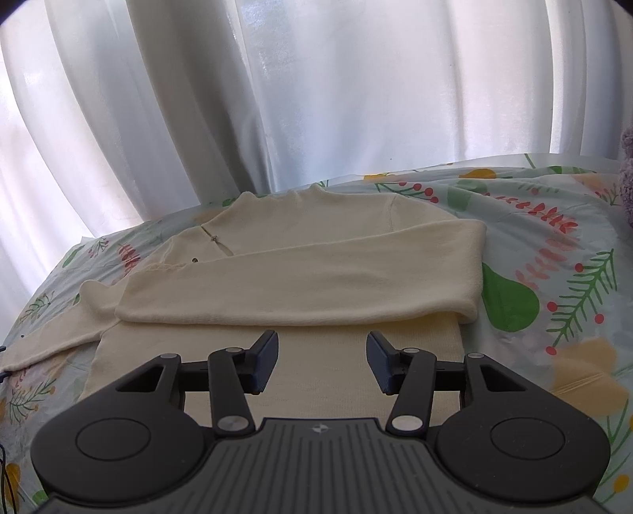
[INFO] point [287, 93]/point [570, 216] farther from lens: Point [287, 93]
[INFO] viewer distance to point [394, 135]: 17.4 inches
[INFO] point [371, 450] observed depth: 1.9 inches
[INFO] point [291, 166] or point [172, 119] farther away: Point [291, 166]
